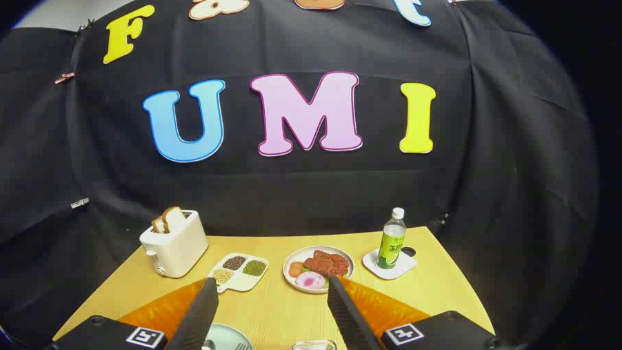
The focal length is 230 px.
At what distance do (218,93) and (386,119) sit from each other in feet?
1.81

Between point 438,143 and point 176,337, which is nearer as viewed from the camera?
point 176,337

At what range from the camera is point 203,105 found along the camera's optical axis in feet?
2.11

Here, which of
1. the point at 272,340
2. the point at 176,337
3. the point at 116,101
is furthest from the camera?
the point at 116,101

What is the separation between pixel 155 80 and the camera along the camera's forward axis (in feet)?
1.92

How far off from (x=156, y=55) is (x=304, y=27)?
51.7 centimetres

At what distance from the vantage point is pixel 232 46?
580mm

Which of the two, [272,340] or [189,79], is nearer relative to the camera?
[272,340]

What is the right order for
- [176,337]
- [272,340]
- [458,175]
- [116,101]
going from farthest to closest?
[458,175]
[116,101]
[272,340]
[176,337]

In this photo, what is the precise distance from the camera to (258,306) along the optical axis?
44.9 centimetres

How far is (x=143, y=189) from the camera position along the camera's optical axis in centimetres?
72.5

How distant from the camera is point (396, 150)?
2.491ft

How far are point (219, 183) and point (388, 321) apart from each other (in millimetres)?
754

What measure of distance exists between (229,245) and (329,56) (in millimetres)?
806

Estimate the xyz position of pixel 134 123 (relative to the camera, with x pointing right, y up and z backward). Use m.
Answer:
(-0.640, 0.240, -0.632)

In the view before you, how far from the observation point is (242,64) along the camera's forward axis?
1.994ft

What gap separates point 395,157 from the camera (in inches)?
30.20

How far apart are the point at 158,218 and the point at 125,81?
0.62m

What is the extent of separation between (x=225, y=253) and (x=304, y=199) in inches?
13.79

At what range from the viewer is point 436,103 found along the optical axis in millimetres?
714

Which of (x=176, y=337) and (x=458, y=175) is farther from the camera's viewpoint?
(x=458, y=175)

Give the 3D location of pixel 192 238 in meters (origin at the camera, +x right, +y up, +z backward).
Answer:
(-0.370, -0.227, -0.612)

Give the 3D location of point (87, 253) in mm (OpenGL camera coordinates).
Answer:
(-1015, -398, -588)
